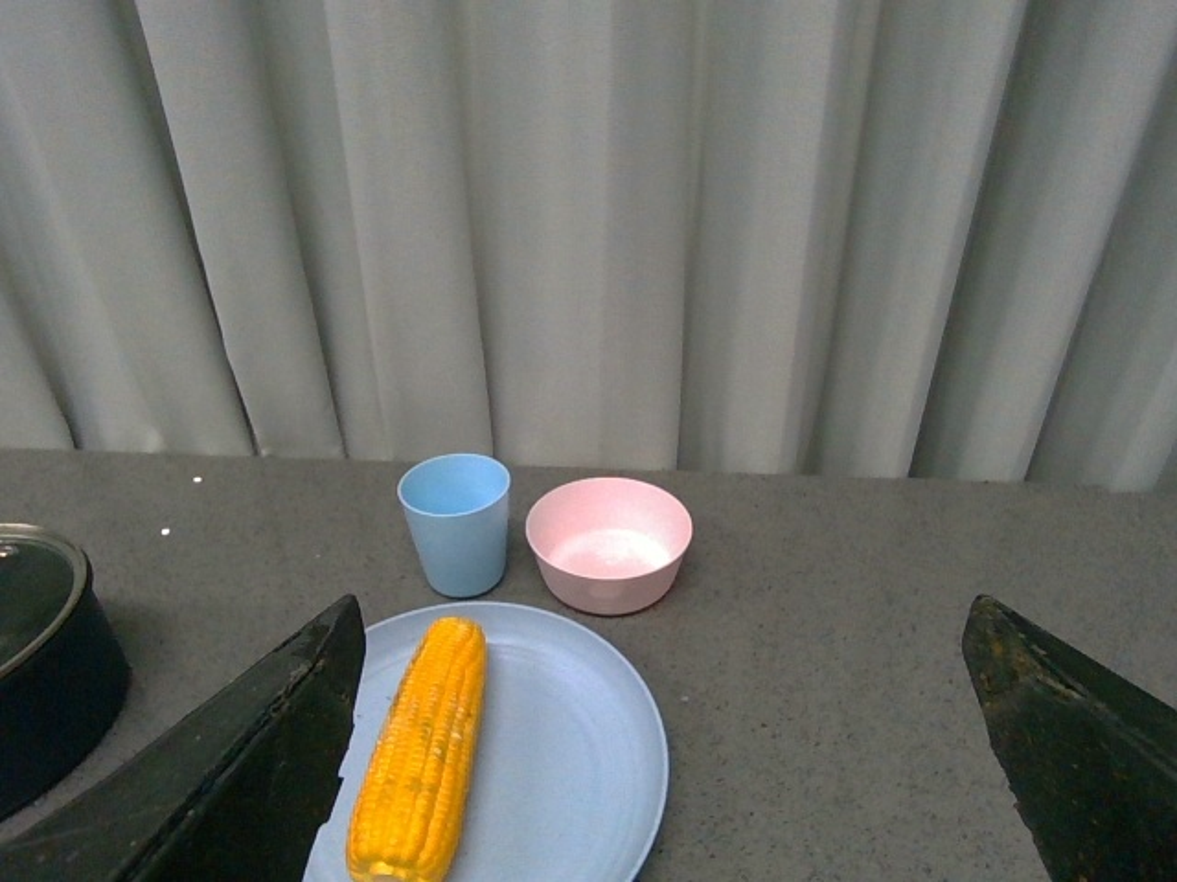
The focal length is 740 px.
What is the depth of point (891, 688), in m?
0.455
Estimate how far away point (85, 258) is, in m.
0.594
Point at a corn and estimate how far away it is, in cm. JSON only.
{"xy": [420, 745], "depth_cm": 36.2}
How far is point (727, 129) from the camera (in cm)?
55.1
